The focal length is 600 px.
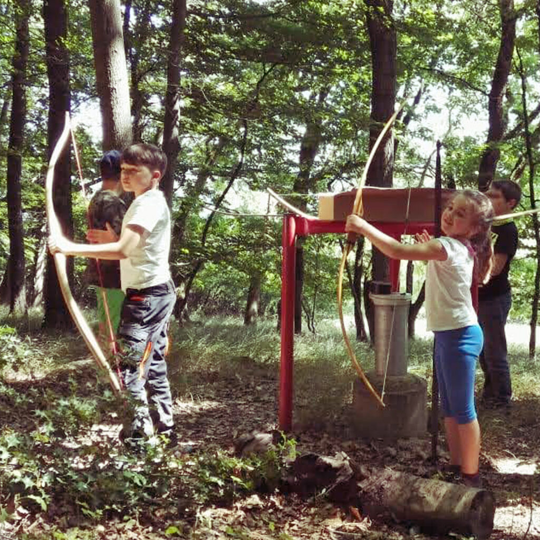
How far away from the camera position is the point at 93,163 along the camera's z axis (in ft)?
38.4

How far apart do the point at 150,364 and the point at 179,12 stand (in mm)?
4942

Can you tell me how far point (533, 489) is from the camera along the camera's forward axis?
10.3 feet

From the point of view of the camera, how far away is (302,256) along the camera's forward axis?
1156 centimetres

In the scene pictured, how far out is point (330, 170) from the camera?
12.1 m

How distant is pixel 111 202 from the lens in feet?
11.8

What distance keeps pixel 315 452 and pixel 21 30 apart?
29.3ft

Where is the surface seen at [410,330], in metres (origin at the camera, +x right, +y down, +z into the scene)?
(2.80, 1.22, 12.00)

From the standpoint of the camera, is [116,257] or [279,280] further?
[279,280]

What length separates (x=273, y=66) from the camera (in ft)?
31.3

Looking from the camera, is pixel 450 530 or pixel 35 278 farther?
pixel 35 278

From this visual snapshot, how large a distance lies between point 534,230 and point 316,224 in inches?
317

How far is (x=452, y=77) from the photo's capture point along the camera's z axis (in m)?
11.0

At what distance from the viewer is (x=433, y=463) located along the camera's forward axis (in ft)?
11.6

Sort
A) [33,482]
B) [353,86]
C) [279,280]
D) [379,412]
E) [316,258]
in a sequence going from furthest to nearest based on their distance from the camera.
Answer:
1. [279,280]
2. [316,258]
3. [353,86]
4. [379,412]
5. [33,482]

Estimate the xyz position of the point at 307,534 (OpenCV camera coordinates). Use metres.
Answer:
(0.16, 1.16, 2.63)

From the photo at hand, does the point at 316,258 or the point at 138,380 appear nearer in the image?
the point at 138,380

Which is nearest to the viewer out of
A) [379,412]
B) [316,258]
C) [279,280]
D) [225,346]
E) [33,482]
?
[33,482]

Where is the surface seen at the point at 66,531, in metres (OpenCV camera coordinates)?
(-0.81, 1.03, 2.38)

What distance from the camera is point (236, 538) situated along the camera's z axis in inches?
96.2

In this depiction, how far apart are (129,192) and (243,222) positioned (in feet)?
26.3

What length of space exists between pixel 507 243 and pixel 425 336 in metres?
10.1

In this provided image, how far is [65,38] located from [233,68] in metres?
2.43
